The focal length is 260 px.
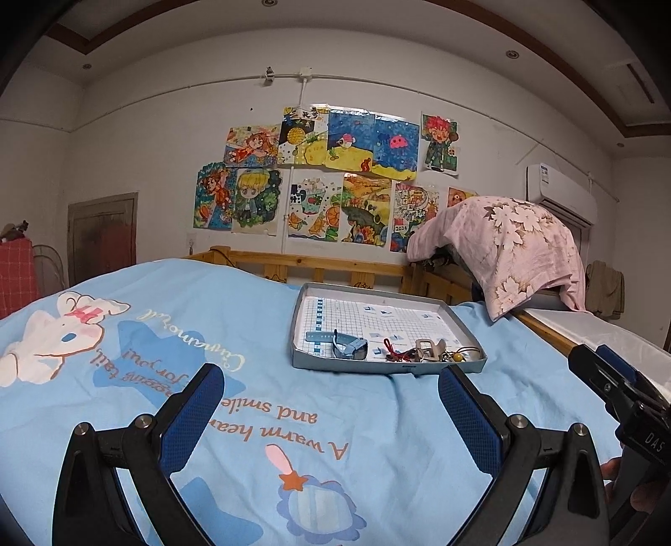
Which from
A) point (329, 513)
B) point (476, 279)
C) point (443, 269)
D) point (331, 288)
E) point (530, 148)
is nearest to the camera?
point (329, 513)

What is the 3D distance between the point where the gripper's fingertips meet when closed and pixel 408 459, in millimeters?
172

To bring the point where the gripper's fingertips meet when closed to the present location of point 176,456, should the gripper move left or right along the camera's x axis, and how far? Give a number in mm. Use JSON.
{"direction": "left", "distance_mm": 49}

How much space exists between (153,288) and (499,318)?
2.508 feet

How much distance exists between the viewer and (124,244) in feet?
4.199

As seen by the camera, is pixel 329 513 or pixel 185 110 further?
pixel 185 110

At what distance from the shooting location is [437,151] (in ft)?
3.936

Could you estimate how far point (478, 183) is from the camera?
4.078 feet

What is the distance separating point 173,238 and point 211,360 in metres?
1.283

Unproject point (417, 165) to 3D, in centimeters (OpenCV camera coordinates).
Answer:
(46.5, -68.7, 122.1)

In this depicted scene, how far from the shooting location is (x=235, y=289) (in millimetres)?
498

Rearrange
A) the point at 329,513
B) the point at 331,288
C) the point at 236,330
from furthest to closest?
the point at 331,288 > the point at 236,330 > the point at 329,513

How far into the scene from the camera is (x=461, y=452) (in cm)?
22.0

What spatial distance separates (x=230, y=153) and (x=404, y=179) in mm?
954

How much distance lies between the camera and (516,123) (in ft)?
3.680

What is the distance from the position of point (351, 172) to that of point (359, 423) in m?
1.231

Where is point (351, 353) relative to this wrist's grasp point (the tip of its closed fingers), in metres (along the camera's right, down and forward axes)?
(0.029, 0.056, 0.249)

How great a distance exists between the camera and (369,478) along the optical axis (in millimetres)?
189

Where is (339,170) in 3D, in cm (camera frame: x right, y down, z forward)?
(3.7, -62.9, 122.7)

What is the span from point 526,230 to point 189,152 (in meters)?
1.628

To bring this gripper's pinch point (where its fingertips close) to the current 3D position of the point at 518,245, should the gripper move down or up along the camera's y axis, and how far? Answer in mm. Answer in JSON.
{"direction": "up", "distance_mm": 162}

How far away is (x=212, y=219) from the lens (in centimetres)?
127.0

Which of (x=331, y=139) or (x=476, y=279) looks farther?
(x=331, y=139)

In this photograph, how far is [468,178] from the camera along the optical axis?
4.054 feet

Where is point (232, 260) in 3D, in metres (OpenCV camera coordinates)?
(-0.518, -0.170, 1.277)

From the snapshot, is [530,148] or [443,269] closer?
[443,269]

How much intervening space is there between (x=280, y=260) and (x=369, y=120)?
90.1 cm
